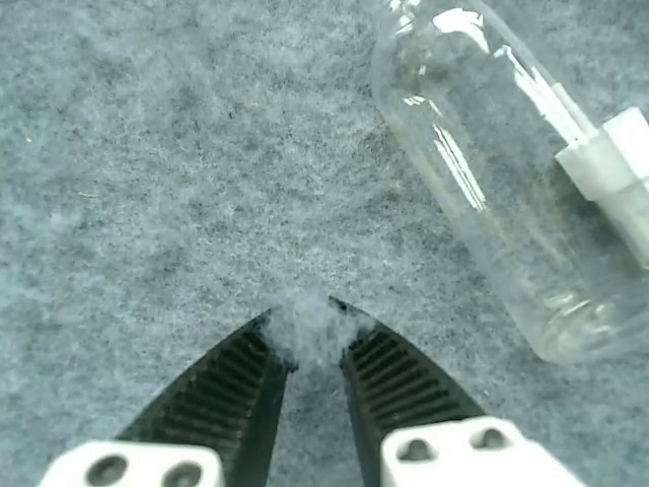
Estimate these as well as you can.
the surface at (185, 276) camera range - 14 cm.
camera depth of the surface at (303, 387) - 14 cm.
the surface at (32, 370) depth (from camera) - 14 cm.
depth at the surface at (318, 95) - 14 cm.
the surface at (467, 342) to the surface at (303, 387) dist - 5 cm.
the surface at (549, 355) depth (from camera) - 14 cm.
